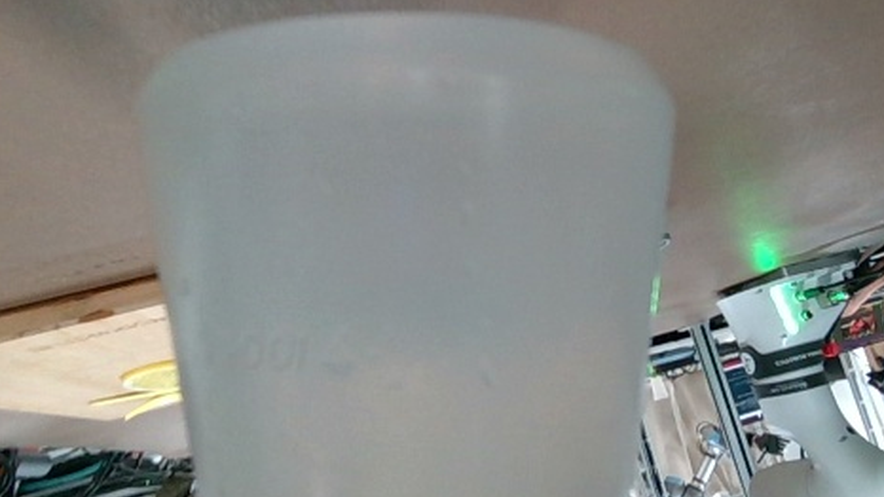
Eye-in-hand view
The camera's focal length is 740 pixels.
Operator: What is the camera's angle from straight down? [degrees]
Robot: 75
